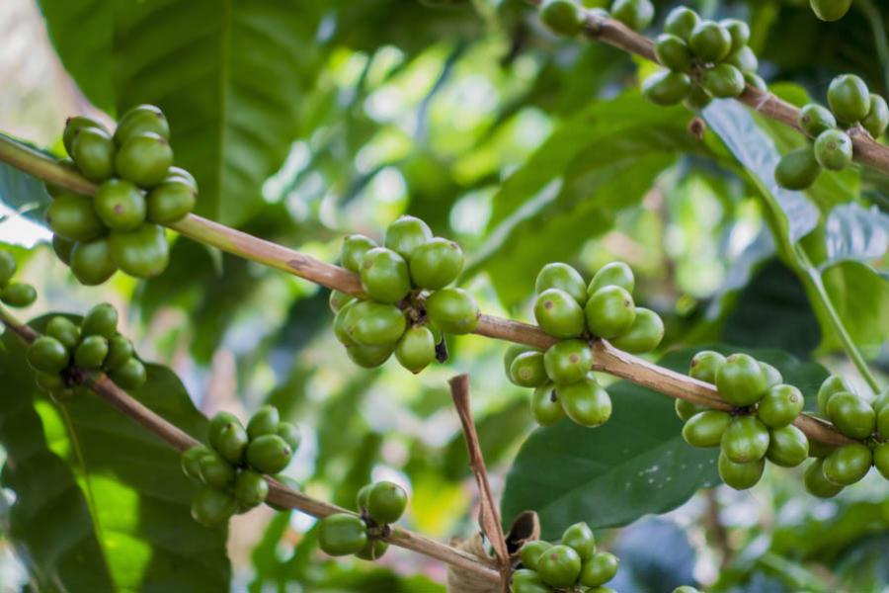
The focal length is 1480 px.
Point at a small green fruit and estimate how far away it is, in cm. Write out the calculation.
Position in the image: (436, 263)
Endpoints: (413, 280), (459, 246)
Size in the image = √((459 − 413)² + (280 − 246)²) = 57 px
Real size ≈ 1.3 cm
Depth = focal length × real size / size in the image = 1480 × 1.3 / 57 = 33.8 cm
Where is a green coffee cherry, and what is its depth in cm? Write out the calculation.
Position in the image: (140, 250)
Endpoints: (111, 246), (169, 254)
Size in the image = √((169 − 111)² + (254 − 246)²) = 59 px
Real size ≈ 1.3 cm
Depth = focal length × real size / size in the image = 1480 × 1.3 / 59 = 32.6 cm
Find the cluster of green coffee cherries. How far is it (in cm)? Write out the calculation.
Position in the image: (120, 198)
Endpoints: (98, 283), (141, 105)
Size in the image = √((141 − 98)² + (283 − 105)²) = 183 px
Real size ≈ 4.0 cm
Depth = focal length × real size / size in the image = 1480 × 4.0 / 183 = 32.3 cm
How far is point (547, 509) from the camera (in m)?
0.477
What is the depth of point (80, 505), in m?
0.476
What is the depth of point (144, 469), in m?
0.480
